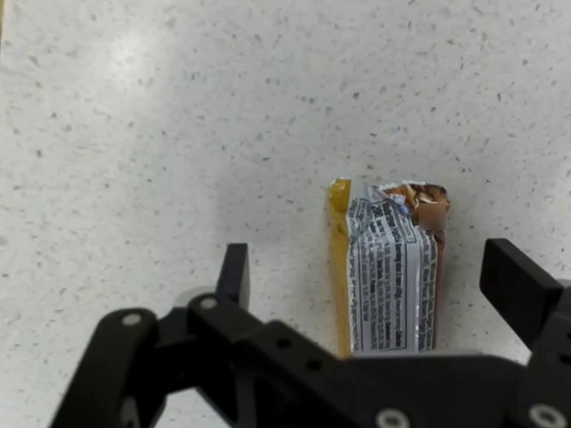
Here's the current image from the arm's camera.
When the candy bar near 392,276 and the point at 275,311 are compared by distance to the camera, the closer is the candy bar near 392,276.
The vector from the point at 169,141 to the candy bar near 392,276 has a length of 10.1 cm.
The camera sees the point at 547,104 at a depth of 17.3 cm.
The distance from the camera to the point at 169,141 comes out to 16.8 cm.
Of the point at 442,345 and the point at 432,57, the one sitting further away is the point at 442,345.
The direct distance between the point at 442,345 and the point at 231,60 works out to 16.3 cm.
